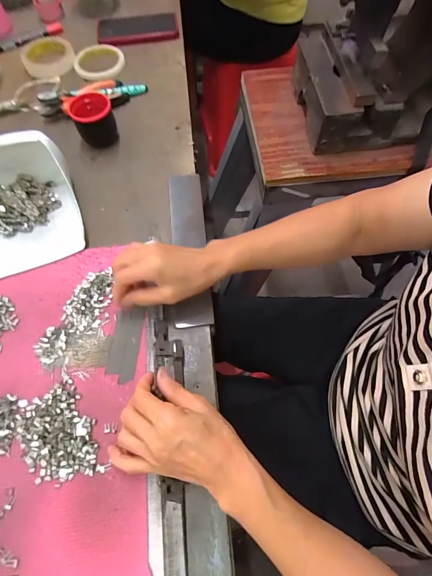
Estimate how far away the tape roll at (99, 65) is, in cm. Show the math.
Edges: (73, 62), (125, 62)
Real span ~ 10.3 cm
Span in pixels = 125 - 73 = 52 px
Focal length ~ 320 px
Depth = focal length * real span / span in pixels = 320 * 10.3 / 52 = 63.4 cm
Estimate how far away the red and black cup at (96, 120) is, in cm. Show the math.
Edges: (85, 93), (100, 149)
Real span ~ 9.6 cm
Span in pixels = sqrt((100 - 85)**2 + (149 - 93)**2) = 58 px
Depth = focal length * real span / span in pixels = 320 * 9.6 / 58 = 53.0 cm
